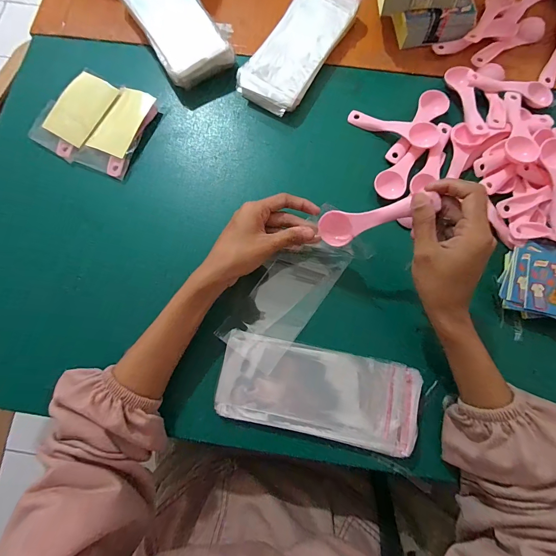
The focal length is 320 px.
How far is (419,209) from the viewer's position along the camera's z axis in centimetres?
26.7

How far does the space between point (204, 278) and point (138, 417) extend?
135 millimetres

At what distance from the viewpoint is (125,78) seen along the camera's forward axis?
1.357 ft

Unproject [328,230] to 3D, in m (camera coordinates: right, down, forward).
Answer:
(0.051, -0.049, 0.322)

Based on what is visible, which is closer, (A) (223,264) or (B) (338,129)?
(A) (223,264)

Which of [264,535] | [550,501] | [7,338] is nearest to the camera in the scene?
[550,501]

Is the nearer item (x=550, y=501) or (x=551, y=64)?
(x=550, y=501)

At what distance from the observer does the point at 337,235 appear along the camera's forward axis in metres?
0.32

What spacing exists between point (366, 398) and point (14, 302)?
0.44 metres

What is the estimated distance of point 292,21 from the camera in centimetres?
40.0

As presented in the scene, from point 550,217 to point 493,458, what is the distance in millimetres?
270

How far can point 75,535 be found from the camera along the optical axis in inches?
9.46

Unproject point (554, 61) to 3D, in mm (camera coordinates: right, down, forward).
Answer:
(367, -288, 398)

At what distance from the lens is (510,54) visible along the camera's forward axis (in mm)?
405

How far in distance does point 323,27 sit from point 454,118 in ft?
0.68

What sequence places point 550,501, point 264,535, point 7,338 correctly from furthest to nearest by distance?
point 7,338, point 264,535, point 550,501

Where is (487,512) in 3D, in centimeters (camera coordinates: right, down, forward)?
(18.4, 20.3, 29.4)

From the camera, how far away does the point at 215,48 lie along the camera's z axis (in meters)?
0.38

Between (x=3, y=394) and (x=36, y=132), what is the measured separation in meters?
0.33

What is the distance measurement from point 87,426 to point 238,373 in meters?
0.14

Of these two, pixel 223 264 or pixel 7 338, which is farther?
pixel 7 338

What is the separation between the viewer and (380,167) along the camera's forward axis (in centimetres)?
39.1

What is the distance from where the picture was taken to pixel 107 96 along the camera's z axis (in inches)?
15.74
